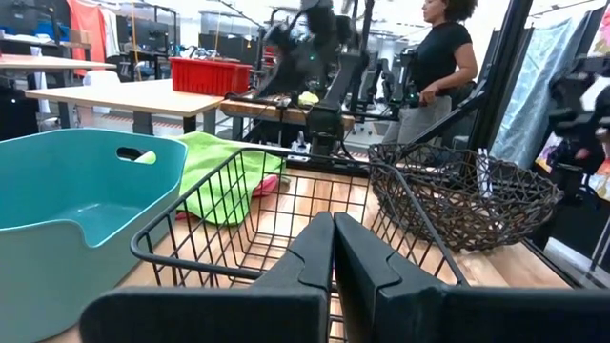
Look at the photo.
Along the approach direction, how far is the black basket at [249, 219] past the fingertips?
34.1 centimeters

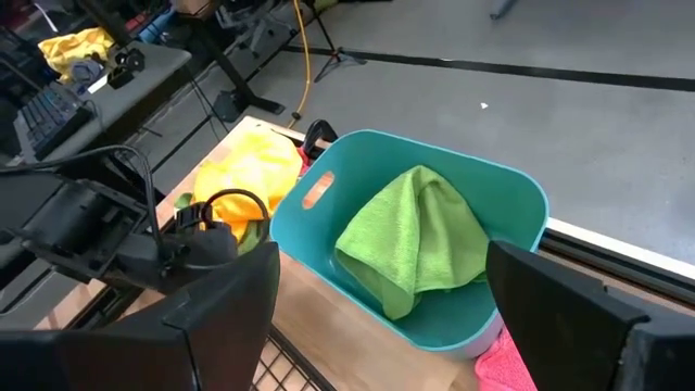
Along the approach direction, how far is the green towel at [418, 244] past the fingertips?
24.2 centimeters

